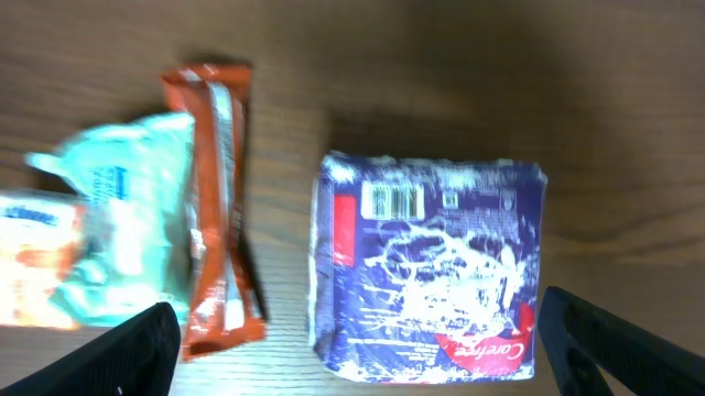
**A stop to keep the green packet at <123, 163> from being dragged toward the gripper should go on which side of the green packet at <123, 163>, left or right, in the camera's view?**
right

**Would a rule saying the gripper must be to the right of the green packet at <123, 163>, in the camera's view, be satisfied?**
yes

